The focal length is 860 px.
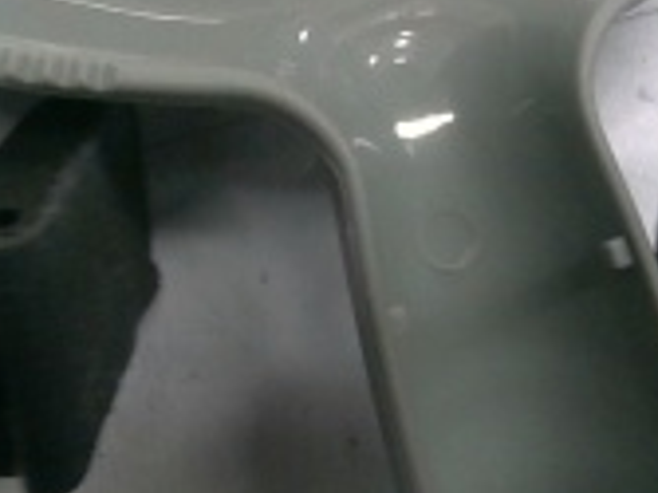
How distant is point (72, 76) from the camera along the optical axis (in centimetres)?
7.1

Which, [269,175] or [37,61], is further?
[269,175]

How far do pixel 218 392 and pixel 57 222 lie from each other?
4.4cm

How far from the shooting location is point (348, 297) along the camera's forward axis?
0.355ft

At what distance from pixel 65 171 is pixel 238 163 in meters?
0.039

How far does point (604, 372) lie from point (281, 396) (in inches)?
1.67

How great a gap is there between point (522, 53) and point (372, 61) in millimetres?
16

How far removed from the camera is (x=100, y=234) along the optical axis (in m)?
0.075

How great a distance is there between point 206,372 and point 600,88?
65 millimetres

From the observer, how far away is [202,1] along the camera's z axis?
0.097 m

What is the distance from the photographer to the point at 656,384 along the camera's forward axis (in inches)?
3.03

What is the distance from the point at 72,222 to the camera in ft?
0.223

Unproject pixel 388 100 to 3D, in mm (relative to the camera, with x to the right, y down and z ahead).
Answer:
(6, -15, 85)

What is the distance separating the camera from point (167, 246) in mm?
105

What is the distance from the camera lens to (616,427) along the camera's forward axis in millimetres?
77

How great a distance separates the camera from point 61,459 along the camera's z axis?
0.070 meters

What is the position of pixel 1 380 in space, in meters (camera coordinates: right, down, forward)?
(-0.025, 0.010, 0.066)

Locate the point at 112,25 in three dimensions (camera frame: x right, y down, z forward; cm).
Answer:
(-2.2, -2.3, 8.8)

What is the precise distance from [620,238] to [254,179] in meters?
0.046

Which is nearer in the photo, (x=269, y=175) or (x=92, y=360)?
(x=92, y=360)

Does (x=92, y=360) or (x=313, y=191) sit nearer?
(x=92, y=360)
